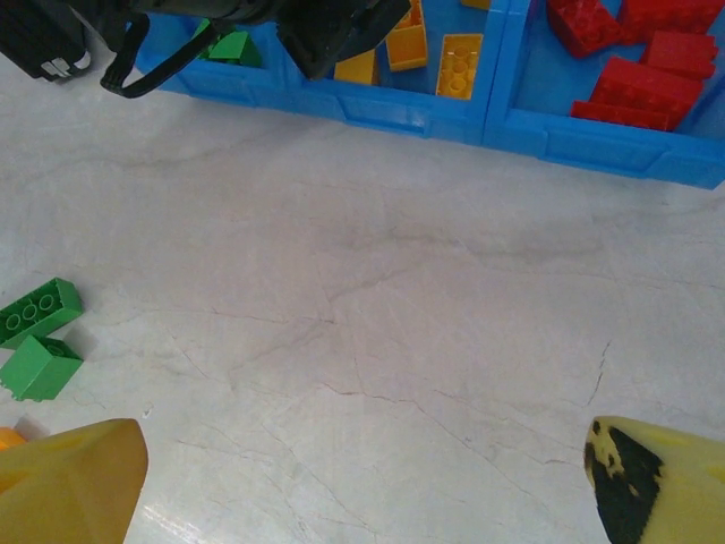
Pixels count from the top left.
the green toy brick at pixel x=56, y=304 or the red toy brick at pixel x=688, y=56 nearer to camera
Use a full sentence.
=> Comparing the green toy brick at pixel x=56, y=304 with the red toy brick at pixel x=688, y=56, the nearer to the camera is the red toy brick.
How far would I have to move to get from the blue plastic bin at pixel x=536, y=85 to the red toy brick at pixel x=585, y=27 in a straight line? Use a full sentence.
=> The real-world distance between the blue plastic bin at pixel x=536, y=85 and the red toy brick at pixel x=585, y=27 is approximately 5 centimeters.
